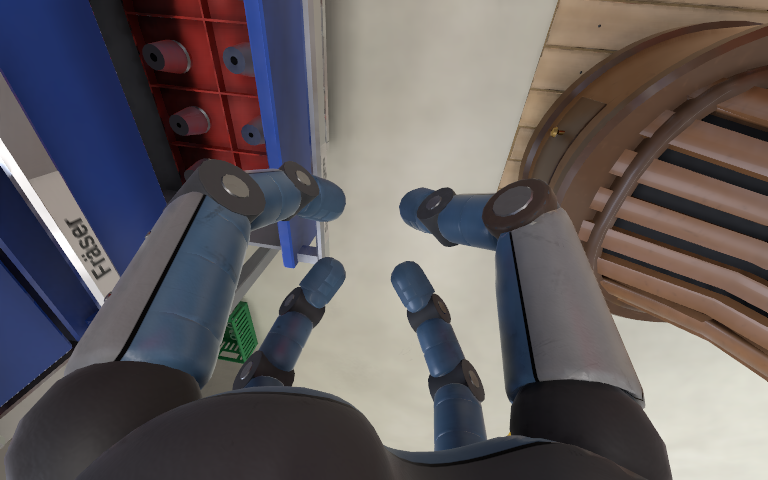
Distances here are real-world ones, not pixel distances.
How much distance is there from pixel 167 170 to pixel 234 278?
465mm

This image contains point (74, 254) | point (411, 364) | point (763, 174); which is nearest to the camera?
point (74, 254)

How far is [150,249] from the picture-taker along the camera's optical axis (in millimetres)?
63

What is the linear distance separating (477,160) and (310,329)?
77.2 centimetres

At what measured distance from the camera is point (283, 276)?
3.872 feet

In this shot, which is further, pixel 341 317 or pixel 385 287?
pixel 341 317

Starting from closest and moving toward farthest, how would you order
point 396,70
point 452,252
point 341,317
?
point 396,70 → point 452,252 → point 341,317

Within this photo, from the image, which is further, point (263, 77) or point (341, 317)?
point (341, 317)

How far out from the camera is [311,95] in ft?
0.783

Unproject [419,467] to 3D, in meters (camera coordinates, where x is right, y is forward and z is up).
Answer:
(0.006, 0.047, -0.038)

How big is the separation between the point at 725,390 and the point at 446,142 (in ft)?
5.091

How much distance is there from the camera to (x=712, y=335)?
0.487 metres

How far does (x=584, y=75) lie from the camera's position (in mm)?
644

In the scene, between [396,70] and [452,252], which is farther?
[452,252]

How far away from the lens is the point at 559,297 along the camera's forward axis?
0.200 feet

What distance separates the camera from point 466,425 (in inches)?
4.82

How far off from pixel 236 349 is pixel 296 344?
164.9cm

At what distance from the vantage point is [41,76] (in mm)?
192

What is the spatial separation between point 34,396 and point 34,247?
112 millimetres

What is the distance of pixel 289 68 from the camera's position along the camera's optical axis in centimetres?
25.6

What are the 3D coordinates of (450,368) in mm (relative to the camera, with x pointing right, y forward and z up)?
(35, 149, -67)

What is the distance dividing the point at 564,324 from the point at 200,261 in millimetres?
78

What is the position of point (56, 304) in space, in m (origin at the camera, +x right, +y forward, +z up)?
(-0.250, 0.219, -0.049)
